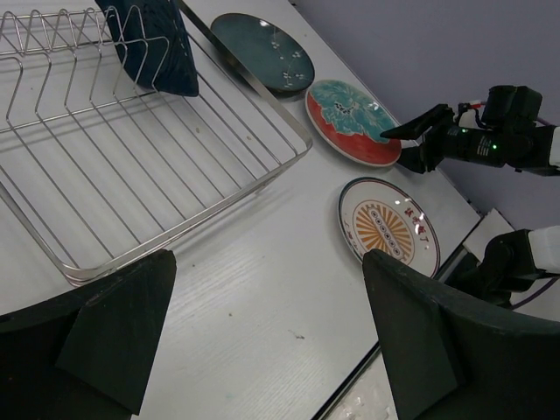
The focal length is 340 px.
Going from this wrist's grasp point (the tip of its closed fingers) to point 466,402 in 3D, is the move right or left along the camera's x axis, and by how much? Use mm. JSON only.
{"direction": "right", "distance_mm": 44}

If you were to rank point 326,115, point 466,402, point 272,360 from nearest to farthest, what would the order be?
point 466,402, point 272,360, point 326,115

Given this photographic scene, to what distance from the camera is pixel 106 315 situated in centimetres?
9.0

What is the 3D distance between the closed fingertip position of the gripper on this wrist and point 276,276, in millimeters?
285

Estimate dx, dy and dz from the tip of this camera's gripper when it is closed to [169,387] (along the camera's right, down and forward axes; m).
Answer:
(-0.100, 0.145, 0.168)

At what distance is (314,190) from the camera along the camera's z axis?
0.537 m

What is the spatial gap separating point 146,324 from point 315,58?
0.751 metres

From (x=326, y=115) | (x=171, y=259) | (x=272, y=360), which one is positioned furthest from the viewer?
(x=326, y=115)

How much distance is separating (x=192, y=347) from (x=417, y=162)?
0.500 m

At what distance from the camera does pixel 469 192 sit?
0.781 meters

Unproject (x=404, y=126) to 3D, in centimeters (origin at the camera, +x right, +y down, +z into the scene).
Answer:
(22.4, -16.2, 62.5)

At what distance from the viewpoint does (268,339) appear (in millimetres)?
383

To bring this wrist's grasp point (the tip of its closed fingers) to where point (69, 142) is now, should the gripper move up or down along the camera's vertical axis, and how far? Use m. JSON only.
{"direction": "up", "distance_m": 0.101}

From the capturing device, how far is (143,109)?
1.537ft

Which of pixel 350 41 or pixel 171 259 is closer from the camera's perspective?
pixel 171 259

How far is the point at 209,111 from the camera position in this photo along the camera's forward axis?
52.4 cm

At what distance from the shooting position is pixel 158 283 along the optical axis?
129mm

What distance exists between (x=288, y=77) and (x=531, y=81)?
454mm

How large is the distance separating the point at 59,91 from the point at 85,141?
83 mm

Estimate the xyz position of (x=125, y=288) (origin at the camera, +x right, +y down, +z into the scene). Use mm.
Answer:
(-47, 22, 101)

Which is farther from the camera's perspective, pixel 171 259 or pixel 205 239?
pixel 205 239

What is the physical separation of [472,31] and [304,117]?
381 millimetres

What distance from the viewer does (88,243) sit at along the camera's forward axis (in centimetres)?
34.9

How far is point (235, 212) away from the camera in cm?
45.1

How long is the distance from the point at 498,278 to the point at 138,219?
48.6cm

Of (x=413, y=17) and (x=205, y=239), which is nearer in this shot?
(x=205, y=239)

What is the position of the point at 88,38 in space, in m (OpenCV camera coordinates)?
(-0.281, -0.255, 0.491)
